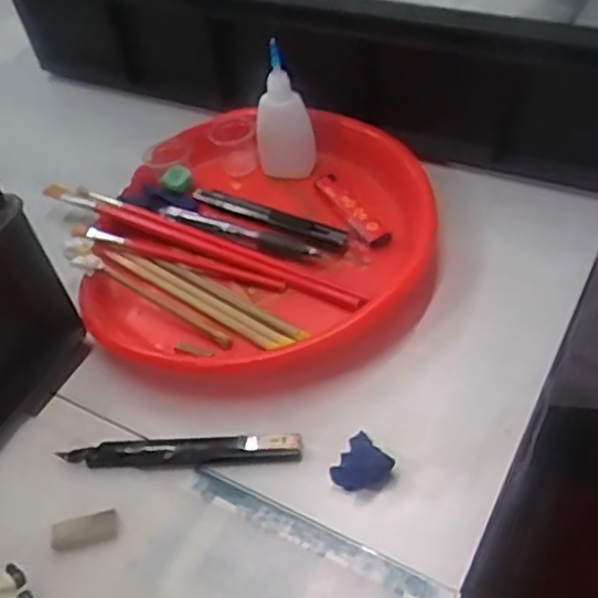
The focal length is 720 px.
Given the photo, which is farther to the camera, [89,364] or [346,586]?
[89,364]

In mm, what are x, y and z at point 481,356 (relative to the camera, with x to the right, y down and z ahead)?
(113, 36, 444)

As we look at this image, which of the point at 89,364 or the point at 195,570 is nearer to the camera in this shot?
the point at 195,570

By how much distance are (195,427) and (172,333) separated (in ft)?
0.252

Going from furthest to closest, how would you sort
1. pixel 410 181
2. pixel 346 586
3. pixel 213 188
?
pixel 213 188 > pixel 410 181 > pixel 346 586

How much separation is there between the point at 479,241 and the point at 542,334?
79 millimetres

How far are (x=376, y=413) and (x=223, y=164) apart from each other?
0.845ft

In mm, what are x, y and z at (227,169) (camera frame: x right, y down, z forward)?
(-57, -105, 579)

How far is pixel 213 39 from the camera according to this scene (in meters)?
0.571

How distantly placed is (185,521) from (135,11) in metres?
0.417

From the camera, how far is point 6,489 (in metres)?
0.408

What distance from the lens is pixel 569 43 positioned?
0.442m

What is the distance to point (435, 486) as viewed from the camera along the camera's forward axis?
15.38 inches

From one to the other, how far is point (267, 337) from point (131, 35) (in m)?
0.324

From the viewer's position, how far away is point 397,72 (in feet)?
1.721

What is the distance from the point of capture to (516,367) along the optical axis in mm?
437

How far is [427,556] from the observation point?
365mm

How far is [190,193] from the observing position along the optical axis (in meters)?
0.554

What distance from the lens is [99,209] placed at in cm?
54.7

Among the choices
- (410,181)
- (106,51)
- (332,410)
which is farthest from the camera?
(106,51)

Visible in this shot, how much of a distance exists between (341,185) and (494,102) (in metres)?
0.124

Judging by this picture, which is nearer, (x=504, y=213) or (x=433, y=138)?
(x=504, y=213)

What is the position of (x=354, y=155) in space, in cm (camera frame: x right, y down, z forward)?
(4.3, -11.1, 55.4)
